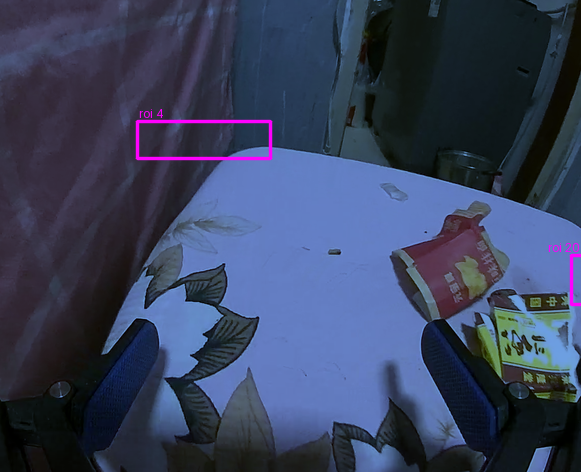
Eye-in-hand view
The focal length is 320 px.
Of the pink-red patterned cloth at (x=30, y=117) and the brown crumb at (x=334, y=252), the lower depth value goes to the pink-red patterned cloth.
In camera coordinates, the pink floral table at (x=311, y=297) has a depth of 0.16 metres.
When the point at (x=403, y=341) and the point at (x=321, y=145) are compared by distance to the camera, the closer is the point at (x=403, y=341).
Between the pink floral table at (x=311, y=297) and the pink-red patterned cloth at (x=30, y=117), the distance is 0.16 metres.
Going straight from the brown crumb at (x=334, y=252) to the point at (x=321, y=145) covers 0.55 metres.
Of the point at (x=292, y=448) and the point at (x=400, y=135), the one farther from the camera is the point at (x=400, y=135).
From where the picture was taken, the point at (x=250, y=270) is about 0.17 metres away.
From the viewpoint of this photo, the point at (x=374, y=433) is 0.11 metres away.
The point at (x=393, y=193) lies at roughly 0.25 metres from the camera.
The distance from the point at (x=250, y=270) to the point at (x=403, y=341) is 0.09 metres.
